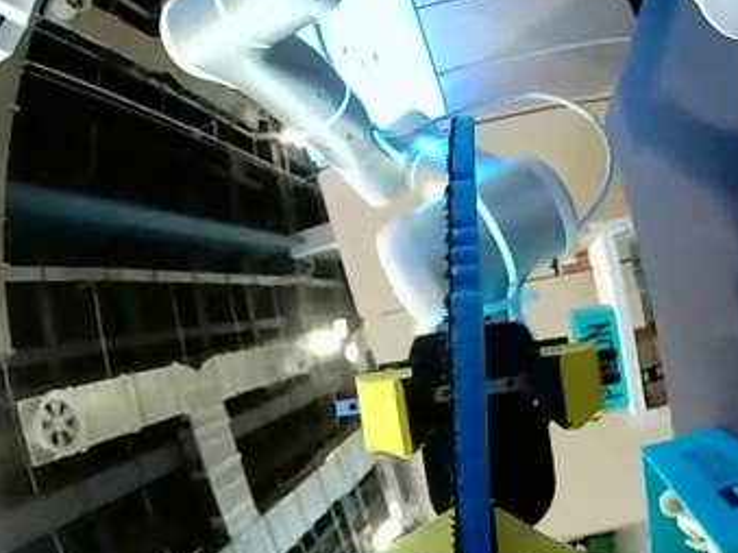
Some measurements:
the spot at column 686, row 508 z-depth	342 mm
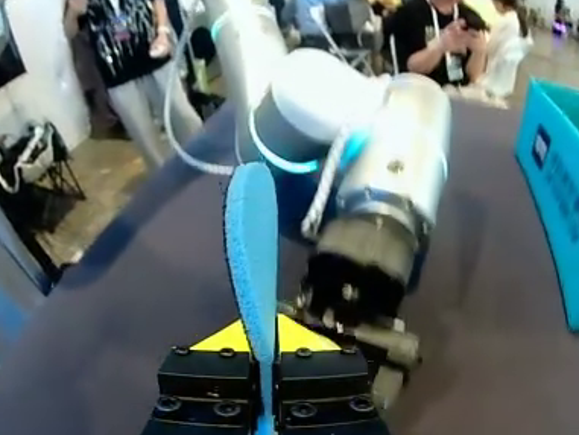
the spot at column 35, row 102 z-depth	2013 mm
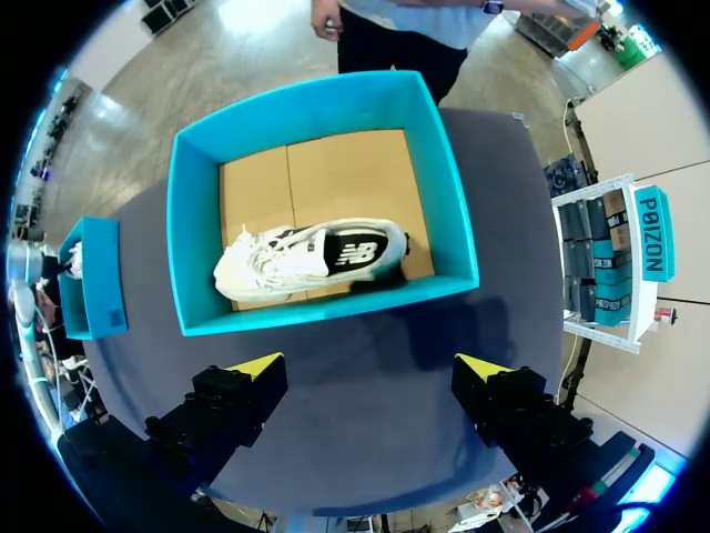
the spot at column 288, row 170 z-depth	357 mm
